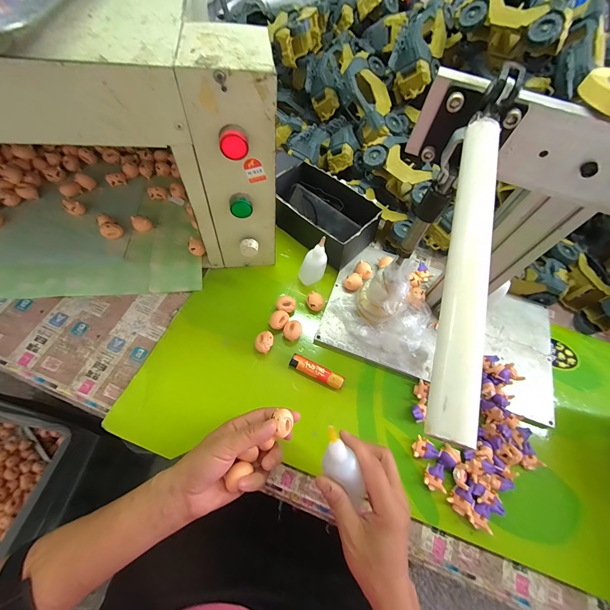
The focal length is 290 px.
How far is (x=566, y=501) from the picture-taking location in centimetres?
37.3

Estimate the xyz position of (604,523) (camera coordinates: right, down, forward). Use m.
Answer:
(0.370, 0.269, 0.354)

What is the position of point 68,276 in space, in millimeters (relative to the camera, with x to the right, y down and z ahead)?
(-367, -44, 445)

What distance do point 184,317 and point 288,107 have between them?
485 mm

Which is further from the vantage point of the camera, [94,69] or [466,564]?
[466,564]

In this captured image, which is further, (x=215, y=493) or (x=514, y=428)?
(x=514, y=428)

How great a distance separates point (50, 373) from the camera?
0.39 m

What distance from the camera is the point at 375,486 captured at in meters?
0.27

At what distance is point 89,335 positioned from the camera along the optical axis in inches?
16.23

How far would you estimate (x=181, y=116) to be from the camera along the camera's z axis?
26.6 cm

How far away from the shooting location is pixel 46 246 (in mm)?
462

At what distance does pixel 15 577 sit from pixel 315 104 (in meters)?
0.77

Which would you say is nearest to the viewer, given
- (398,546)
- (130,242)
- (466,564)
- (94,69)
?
(94,69)

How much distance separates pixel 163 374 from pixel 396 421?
0.32 m

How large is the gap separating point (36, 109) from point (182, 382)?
31.9cm

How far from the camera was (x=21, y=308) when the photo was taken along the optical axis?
0.42m

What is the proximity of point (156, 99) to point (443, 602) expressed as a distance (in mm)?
1267

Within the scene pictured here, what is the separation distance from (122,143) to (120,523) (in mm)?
368

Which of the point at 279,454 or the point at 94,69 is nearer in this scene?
the point at 94,69

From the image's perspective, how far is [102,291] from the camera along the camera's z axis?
443 millimetres

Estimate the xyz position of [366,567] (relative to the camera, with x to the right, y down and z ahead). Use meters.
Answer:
(0.054, 0.230, 0.252)

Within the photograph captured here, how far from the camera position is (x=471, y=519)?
33.6 centimetres

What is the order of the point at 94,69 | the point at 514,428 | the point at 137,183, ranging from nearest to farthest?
the point at 94,69 < the point at 514,428 < the point at 137,183
